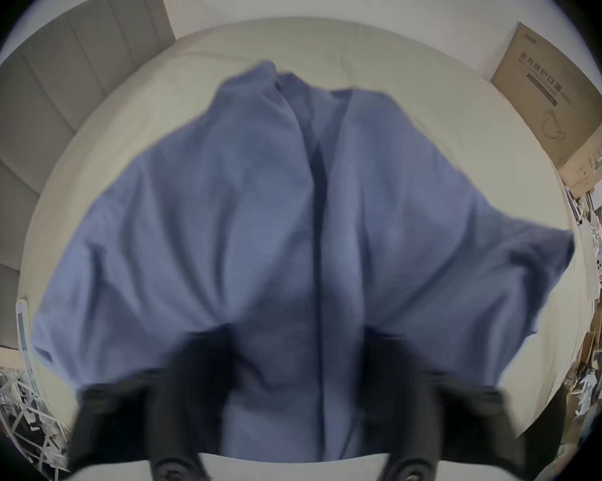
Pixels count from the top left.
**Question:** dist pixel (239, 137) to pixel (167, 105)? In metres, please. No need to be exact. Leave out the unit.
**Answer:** 0.13

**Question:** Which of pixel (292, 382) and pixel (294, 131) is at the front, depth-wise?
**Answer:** pixel (292, 382)

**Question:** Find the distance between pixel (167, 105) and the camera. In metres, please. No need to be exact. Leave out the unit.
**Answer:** 0.16

